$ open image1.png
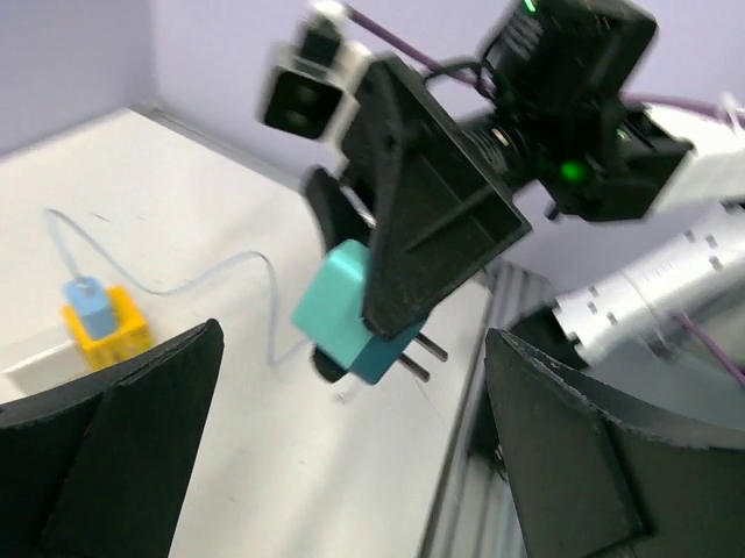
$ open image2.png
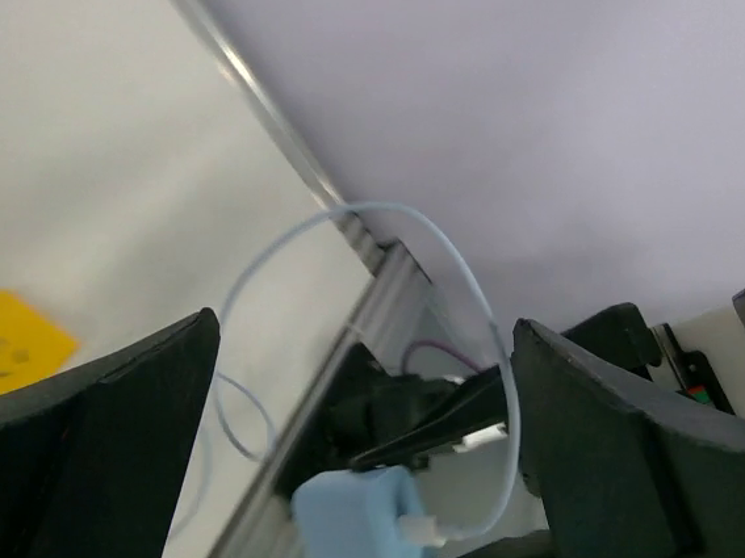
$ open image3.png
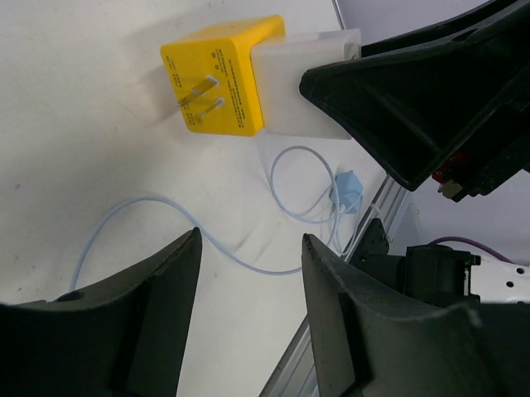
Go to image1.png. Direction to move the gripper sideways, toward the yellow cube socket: left.
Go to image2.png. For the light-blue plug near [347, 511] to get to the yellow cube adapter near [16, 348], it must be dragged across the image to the left.
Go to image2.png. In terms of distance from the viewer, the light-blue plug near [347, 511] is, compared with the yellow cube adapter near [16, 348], closer.
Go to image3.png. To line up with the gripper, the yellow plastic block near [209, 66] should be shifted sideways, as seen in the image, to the right.
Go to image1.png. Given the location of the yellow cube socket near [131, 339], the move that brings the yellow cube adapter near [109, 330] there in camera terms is 8 mm right, 11 mm down and 22 mm forward.
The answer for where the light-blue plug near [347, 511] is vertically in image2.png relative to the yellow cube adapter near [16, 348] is down.
